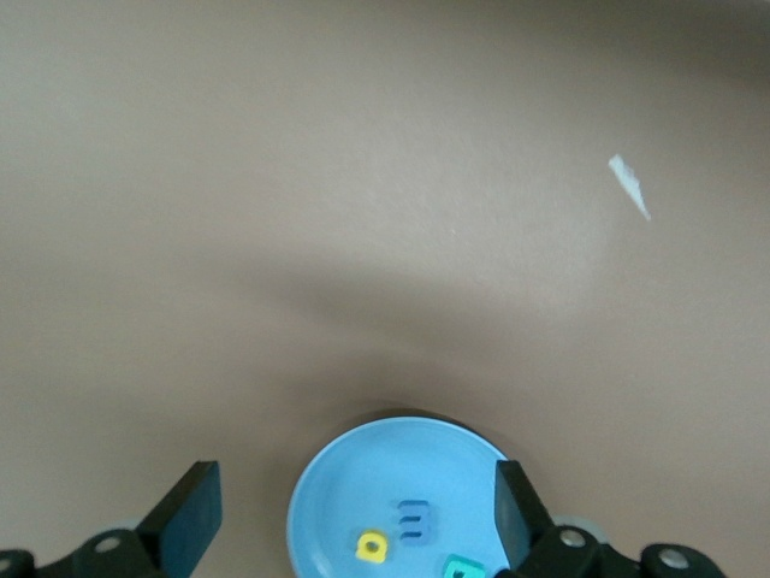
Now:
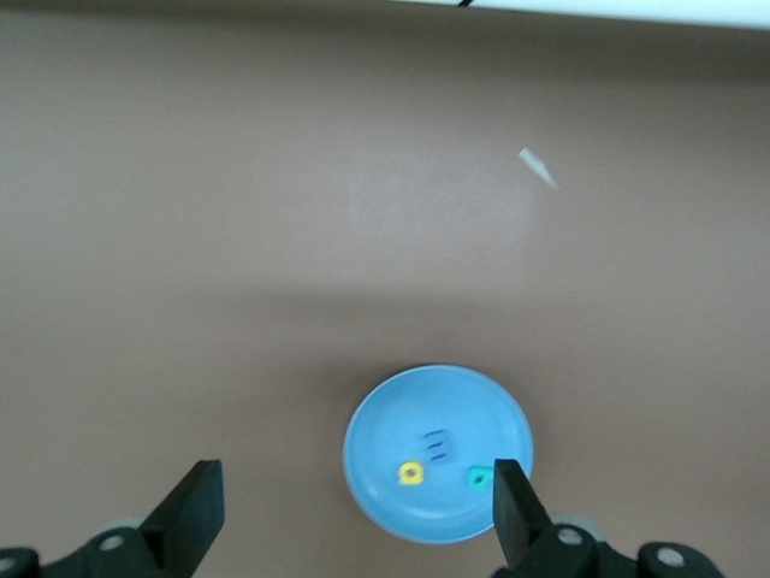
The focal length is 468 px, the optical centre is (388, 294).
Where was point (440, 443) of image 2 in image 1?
[418, 518]
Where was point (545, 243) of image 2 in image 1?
[616, 289]
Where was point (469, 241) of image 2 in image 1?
[515, 264]
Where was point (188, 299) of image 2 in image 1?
[135, 259]
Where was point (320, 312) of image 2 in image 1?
[300, 314]
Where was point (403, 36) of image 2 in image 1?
out of view
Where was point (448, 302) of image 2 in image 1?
[469, 338]
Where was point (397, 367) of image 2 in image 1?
[384, 408]
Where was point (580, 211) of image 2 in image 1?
[673, 256]
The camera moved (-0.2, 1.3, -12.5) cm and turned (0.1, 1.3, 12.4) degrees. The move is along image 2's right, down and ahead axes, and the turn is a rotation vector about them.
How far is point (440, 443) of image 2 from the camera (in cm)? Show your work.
Same point in image 1: (418, 518)
Lens distortion: small
Corrected for the turn = (418, 518) rotated by (-0.1, -1.3, -12.4) degrees = (455, 508)
Parallax in y = 508 - 443 = 65 px
Pixels from centre = 508 - 294 = 214 px
Depth = (focal length * move down - pixels from centre * move ahead) / parallax = (468 * 1.3 - 214 * (-12.5)) / 65 = (608.4 - (-2675)) / 65 = 3283.4 / 65 = 50.5 cm
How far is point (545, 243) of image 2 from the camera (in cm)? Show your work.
Same point in image 1: (616, 289)
Lens distortion: small
Corrected for the turn = (616, 289) rotated by (-0.1, -1.3, -12.4) degrees = (597, 243)
Parallax in x = 597 - 545 = 52 px
Pixels from centre = 597 - 388 = 209 px
Depth = (focal length * move right - pixels from centre * move ahead) / parallax = (468 * (-0.2) - 209 * (-12.5)) / 52 = (-93.6 - (-2612.5)) / 52 = 2518.9 / 52 = 48.4 cm
